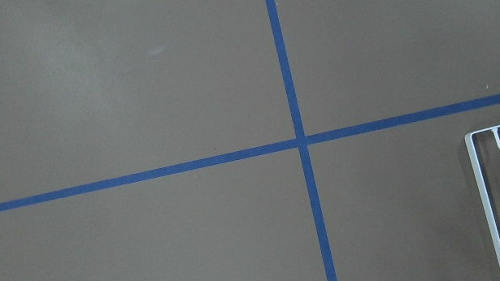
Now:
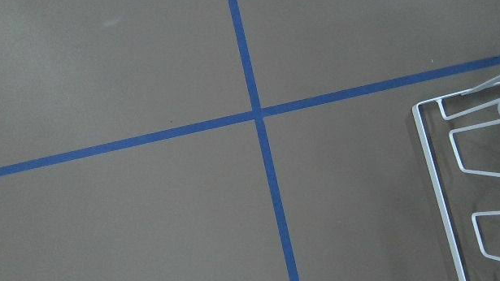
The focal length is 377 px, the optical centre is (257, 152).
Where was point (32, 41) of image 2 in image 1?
[82, 69]
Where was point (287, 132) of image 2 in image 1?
[332, 161]
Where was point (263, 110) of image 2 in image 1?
[307, 137]
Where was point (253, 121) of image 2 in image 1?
[297, 149]
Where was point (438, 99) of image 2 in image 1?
[494, 128]
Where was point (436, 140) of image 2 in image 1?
[490, 171]
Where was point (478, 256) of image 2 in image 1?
out of view
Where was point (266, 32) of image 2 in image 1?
[310, 57]
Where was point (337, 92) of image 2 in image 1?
[385, 120]
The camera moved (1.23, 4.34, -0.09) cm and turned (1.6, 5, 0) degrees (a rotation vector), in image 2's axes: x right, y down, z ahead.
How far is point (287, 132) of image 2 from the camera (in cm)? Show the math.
In image 1: (332, 161)
Lens distortion: small
With the camera's turn undone = (332, 161) rotated by (-1.6, -5, 0) degrees = (298, 171)
Disparity in y = 171 − 132 = 39 px
Pixels from centre = 171 − 152 = 19 px
Depth = (focal length × move down − pixels from centre × move ahead) ÷ disparity = (377 × 4.34 − 19 × (-0.09)) ÷ 39 = (1636.18 − (-1.71)) ÷ 39 = 1637.89 ÷ 39 = 42.0 cm
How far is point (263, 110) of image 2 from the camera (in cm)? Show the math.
In image 1: (307, 137)
Lens distortion: small
With the camera's turn undone = (307, 137) rotated by (-1.6, -5, 0) degrees = (274, 148)
Disparity in y = 148 − 110 = 38 px
Pixels from centre = 148 − 152 = -4 px
Depth = (focal length × move down − pixels from centre × move ahead) ÷ disparity = (377 × 4.34 − (-4) × (-0.09)) ÷ 38 = (1636.18 − 0.36) ÷ 38 = 1635.82 ÷ 38 = 43.0 cm
